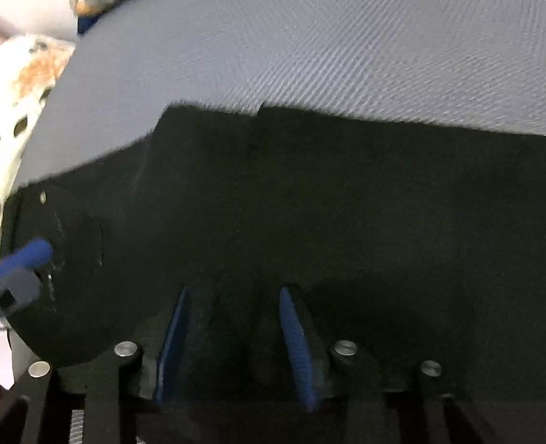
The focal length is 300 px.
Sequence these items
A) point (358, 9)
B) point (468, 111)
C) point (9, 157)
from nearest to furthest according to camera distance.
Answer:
1. point (468, 111)
2. point (358, 9)
3. point (9, 157)

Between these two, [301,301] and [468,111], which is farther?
[468,111]

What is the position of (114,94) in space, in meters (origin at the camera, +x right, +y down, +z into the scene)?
(-0.190, -0.157, 0.304)

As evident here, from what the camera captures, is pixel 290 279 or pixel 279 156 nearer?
pixel 290 279

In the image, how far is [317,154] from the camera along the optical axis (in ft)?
0.55

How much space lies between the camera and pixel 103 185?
9.33 inches

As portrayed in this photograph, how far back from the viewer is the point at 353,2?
0.19 metres

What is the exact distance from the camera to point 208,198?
0.19 metres

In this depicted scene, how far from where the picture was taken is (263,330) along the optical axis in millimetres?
149

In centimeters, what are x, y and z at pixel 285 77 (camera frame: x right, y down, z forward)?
(1.2, -10.5, 20.0)

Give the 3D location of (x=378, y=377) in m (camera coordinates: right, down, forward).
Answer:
(0.029, 0.041, 0.068)

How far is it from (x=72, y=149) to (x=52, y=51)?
0.48 metres

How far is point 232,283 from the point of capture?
0.16 meters

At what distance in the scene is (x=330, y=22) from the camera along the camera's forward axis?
196 mm

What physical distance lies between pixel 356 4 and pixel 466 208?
18.2 cm

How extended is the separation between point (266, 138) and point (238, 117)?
3.0 cm

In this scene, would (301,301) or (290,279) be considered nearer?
(301,301)

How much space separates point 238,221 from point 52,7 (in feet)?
2.96

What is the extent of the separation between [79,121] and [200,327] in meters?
0.34

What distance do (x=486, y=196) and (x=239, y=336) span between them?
148 mm

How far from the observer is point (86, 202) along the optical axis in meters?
0.24

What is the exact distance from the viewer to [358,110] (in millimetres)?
171

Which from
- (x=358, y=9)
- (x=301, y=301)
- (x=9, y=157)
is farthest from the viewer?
(x=9, y=157)
